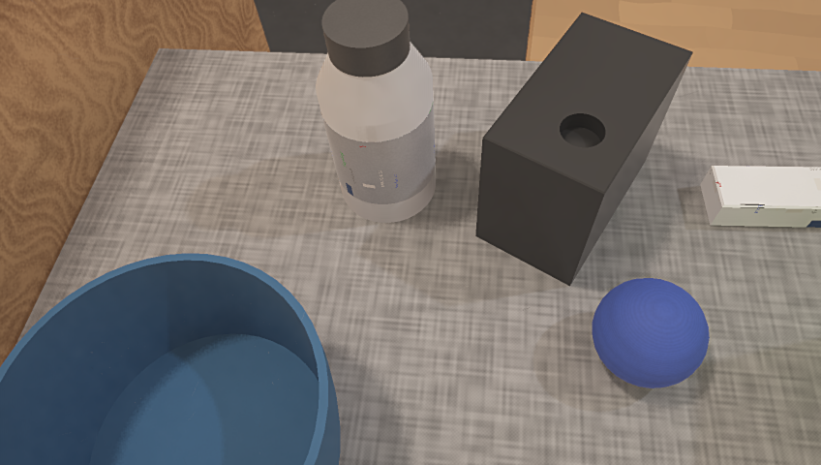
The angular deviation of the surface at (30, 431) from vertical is 4 degrees.
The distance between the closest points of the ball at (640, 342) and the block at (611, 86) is 1.6 cm.
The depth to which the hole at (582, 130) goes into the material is 0.7 cm.
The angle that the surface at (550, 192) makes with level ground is 90 degrees.
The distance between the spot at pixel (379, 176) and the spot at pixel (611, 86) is 9.6 cm.
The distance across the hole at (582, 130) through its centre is 1.6 cm.
